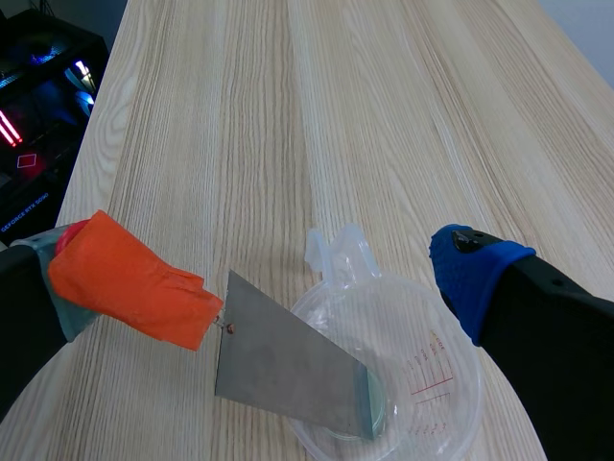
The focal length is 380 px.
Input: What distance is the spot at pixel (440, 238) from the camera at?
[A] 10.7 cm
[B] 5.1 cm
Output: [A]
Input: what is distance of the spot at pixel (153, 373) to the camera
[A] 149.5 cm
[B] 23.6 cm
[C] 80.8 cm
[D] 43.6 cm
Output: [B]
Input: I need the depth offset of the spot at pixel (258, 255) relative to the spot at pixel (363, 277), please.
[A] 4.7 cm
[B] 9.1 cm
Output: [B]
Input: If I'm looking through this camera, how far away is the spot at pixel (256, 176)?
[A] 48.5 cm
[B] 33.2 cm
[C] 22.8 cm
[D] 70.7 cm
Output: [B]
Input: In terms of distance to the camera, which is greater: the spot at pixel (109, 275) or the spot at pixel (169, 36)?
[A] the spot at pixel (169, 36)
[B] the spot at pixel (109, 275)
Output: [A]
